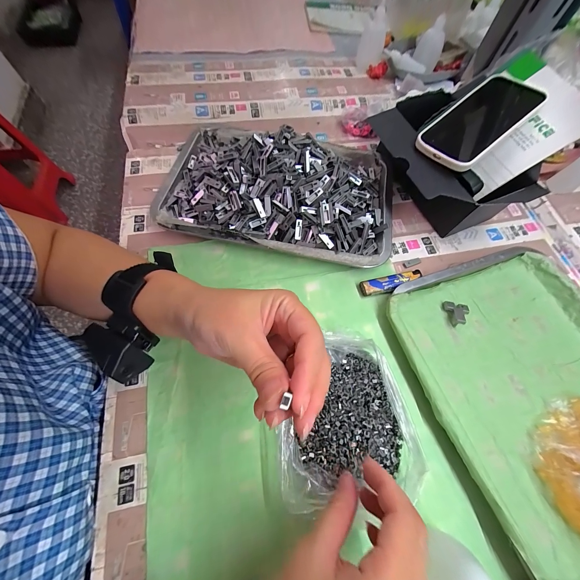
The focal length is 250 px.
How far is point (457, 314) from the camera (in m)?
0.30
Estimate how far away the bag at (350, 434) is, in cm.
23.5
